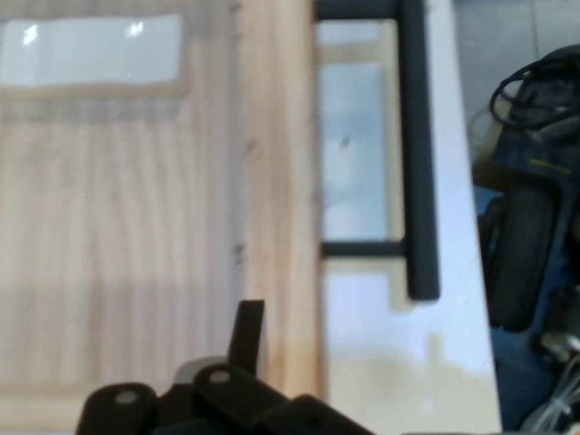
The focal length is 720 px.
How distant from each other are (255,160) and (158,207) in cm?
11.1

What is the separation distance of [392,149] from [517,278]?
438mm

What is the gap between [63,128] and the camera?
413mm

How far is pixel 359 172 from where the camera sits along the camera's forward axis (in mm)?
422

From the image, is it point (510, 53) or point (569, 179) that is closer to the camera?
point (569, 179)

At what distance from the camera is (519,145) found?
0.849m

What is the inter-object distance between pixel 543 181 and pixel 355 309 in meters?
0.494

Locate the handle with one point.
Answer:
(415, 122)

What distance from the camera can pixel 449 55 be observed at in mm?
430

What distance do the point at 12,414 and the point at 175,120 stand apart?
0.177 meters

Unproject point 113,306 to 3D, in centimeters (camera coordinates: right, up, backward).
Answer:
(-9.6, -4.9, -39.7)

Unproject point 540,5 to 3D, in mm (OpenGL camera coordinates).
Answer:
(366, 311, -1052)

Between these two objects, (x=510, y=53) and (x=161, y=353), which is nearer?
(x=161, y=353)

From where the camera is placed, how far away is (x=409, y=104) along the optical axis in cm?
37.5

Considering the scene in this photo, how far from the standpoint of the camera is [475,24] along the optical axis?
105.5 centimetres

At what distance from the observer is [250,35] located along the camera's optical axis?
0.320 meters

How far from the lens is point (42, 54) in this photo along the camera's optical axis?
39.9cm

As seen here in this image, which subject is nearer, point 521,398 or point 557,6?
point 521,398
